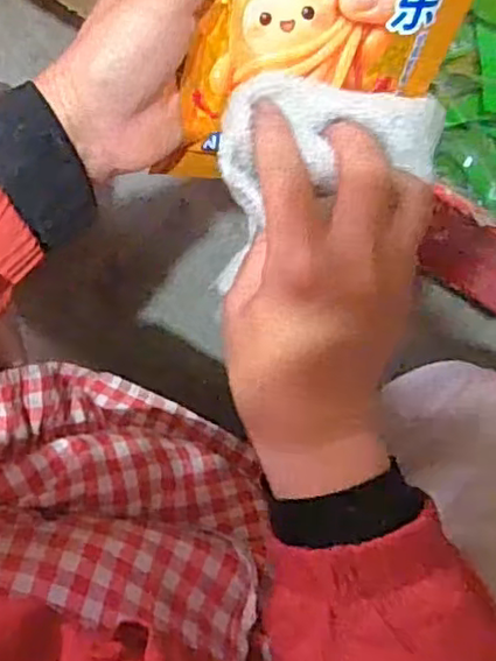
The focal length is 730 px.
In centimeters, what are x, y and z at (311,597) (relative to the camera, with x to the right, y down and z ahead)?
(2.4, 10.9, 31.1)

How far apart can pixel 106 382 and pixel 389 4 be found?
27.3 cm

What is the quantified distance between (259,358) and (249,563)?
122 mm

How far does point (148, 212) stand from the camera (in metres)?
0.740

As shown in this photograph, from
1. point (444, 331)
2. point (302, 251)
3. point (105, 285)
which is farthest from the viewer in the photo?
point (444, 331)

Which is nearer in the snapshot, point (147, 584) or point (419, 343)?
point (147, 584)

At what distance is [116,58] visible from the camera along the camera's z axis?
0.273 m

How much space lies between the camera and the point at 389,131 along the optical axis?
324 mm

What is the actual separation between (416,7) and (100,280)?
49.6cm

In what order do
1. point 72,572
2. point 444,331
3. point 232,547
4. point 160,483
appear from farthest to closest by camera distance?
point 444,331 → point 160,483 → point 232,547 → point 72,572

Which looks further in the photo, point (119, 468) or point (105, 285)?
point (105, 285)

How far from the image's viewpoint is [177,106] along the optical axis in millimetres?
312

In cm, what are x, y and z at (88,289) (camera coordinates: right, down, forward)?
(-16.7, -4.3, 74.5)

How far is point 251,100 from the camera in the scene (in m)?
0.311

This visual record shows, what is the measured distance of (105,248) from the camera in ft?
2.433

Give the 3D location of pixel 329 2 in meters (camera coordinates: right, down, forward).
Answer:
(0.033, -0.135, 0.303)

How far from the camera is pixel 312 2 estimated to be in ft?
0.994

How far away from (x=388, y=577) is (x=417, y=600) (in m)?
0.013

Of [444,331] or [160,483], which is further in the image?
[444,331]

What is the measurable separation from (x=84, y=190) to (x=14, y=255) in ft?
1.486

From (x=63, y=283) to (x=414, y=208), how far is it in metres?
0.502

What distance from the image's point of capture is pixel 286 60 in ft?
1.027

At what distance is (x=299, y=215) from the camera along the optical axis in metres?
0.288
